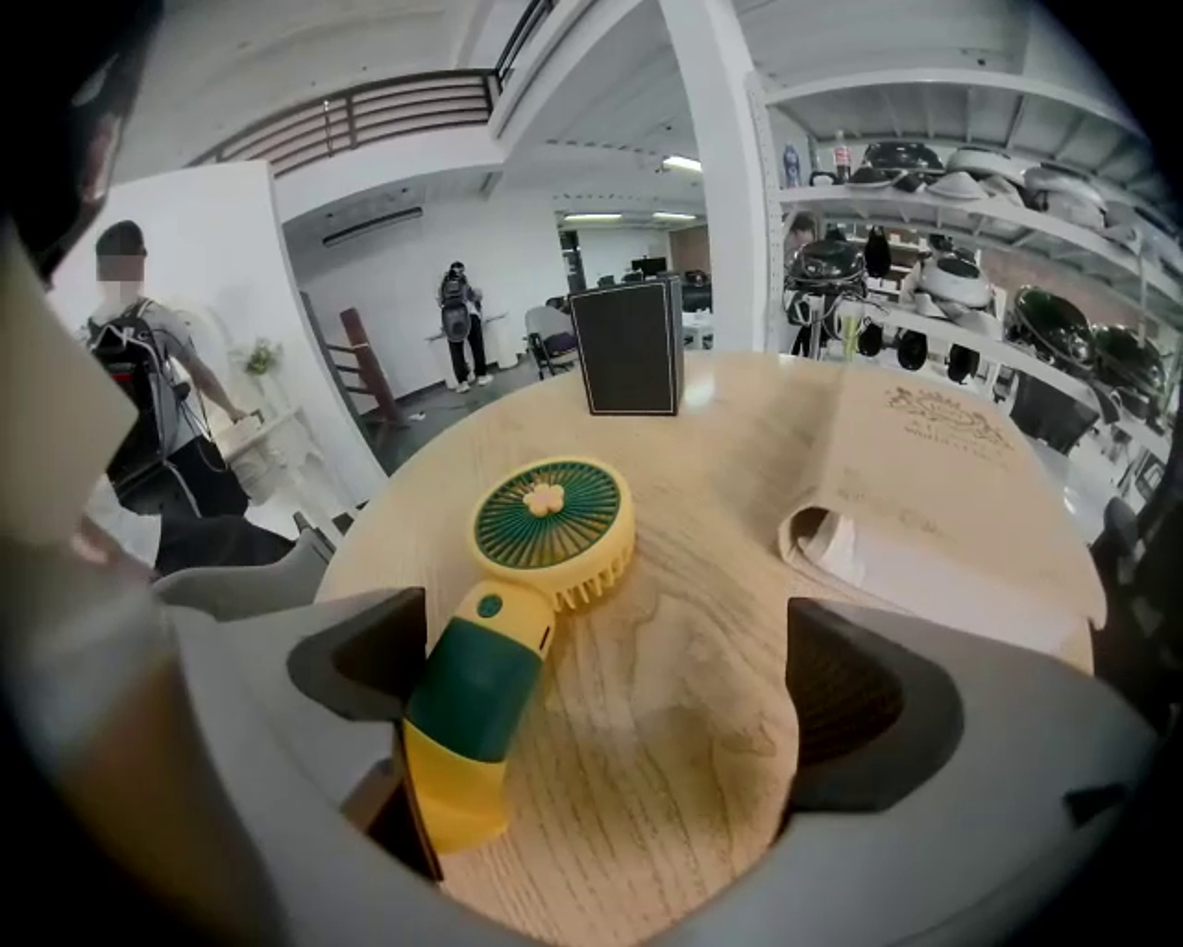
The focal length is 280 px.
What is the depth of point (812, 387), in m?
0.265
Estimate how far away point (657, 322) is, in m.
0.207
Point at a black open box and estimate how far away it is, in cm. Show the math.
Pixel: (625, 348)
Endpoints: (578, 348), (682, 344)
Apparent size = √((682 - 578)² + (348 - 344)²) = 104 px
Actual size ≈ 9.0 cm
Depth = focal length · actual size / apparent size = 280 · 9.0 / 104 = 24.2 cm
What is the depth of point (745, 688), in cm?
8.1
